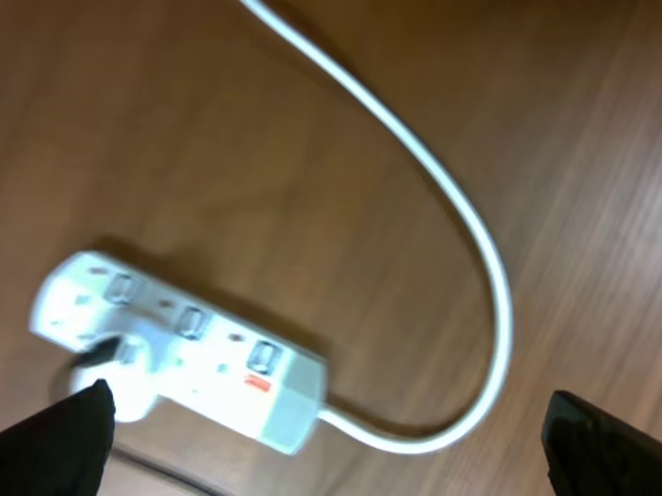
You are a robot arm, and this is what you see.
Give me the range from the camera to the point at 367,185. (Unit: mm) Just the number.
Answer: 316
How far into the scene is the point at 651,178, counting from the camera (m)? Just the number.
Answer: 0.303
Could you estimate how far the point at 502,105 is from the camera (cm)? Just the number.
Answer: 30.8
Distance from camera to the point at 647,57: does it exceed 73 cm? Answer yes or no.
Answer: No.
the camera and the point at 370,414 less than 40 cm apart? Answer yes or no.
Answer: Yes.
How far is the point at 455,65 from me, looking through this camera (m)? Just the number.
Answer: 0.310
